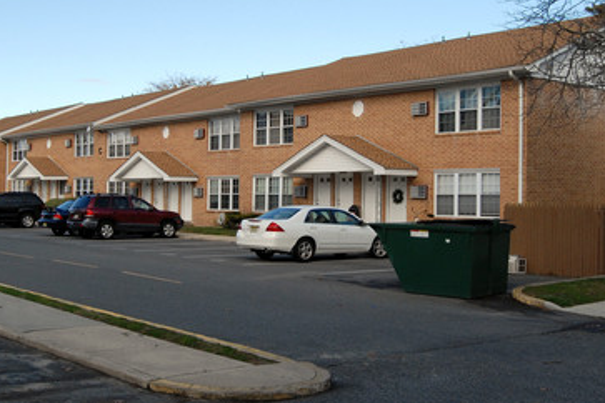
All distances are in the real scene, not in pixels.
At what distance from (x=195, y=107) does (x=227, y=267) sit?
2098 centimetres

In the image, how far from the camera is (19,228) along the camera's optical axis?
37608mm

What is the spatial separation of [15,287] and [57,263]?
4.89 metres

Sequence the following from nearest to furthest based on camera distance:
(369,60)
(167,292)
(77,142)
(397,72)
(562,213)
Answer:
(167,292), (562,213), (397,72), (369,60), (77,142)

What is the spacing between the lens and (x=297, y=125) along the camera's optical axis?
3157 cm

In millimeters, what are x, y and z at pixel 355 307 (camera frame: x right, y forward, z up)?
(824, 12885, -1640)

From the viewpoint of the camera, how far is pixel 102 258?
817 inches

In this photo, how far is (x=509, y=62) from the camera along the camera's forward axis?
23.8m

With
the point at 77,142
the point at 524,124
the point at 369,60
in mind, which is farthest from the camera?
the point at 77,142

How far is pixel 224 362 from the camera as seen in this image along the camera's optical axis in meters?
8.09

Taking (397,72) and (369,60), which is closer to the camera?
(397,72)

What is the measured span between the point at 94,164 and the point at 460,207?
26870 millimetres

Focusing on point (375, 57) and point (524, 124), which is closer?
point (524, 124)

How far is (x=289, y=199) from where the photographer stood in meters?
31.9

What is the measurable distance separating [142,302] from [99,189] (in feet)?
112

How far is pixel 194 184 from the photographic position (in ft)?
126

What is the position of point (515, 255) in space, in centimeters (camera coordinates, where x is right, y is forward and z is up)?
(481, 1884, -121)

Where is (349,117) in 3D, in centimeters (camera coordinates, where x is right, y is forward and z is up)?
(166, 2942, 301)

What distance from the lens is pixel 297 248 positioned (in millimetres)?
21093

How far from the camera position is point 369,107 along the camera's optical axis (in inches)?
1124

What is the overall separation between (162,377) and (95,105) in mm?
51748

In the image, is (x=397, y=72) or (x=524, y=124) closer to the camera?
(x=524, y=124)

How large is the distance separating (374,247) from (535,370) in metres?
14.0
